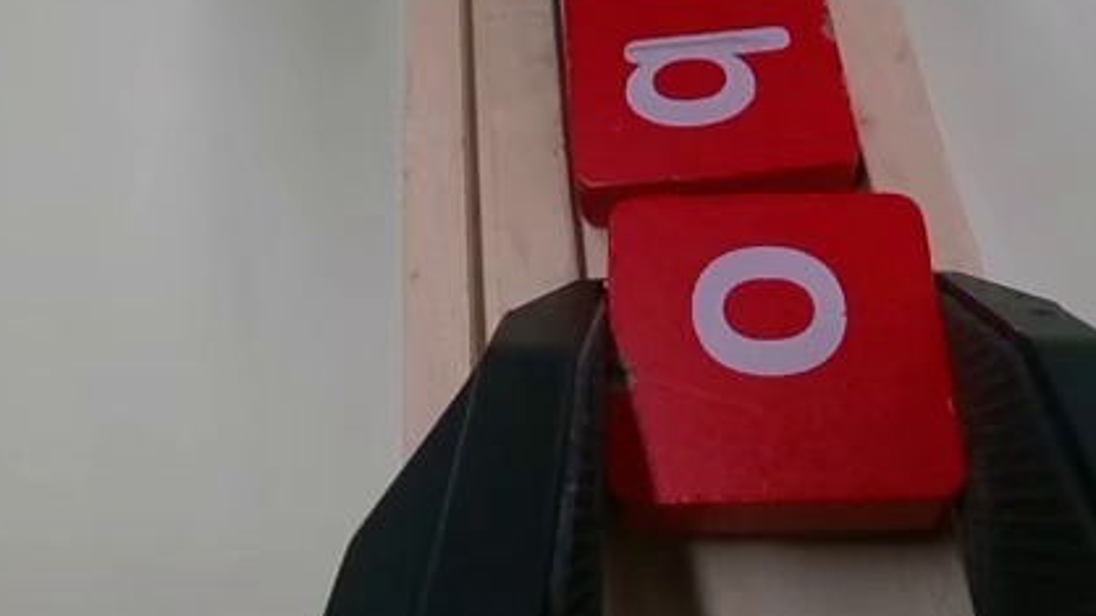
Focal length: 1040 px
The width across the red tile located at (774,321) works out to 0.028 meters.
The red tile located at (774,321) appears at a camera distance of 0.092 meters.
